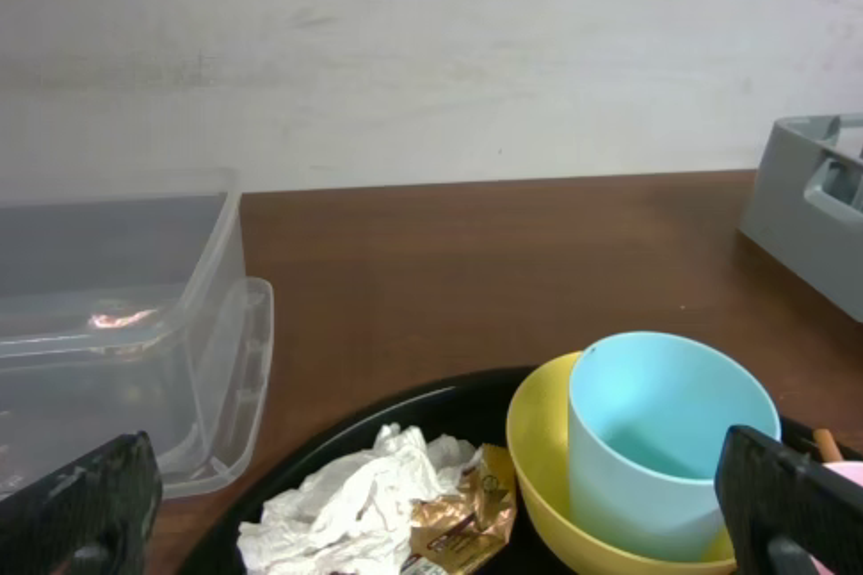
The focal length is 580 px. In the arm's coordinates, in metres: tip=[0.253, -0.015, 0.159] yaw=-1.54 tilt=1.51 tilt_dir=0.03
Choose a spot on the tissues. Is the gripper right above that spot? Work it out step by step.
Tissues: pixel (379, 502)
Going straight down, the gripper lands: below the picture
Offset right in the picture ≈ -0.026 m
Offset up in the picture ≈ 0.093 m
Picture right, in the arm's axes = (cos(yaw), sin(yaw)) = (cos(-1.54), sin(-1.54)) = (0.031, -1.000)
Picture up, in the arm's axes = (-sin(yaw), cos(yaw)) = (1.000, 0.031)
Move = offset right · picture right + offset up · picture up = -0.026 · (0.031, -1.000) + 0.093 · (1.000, 0.031) = (0.092, 0.029) m
Target = tip + move = (0.253, -0.015) + (0.092, 0.029) = (0.345, 0.014) m
Length of the move = √(0.092² + 0.029²) = 0.096 m
Lined up (within 0.02 m)? 0.096 ≥ 0.02, so no
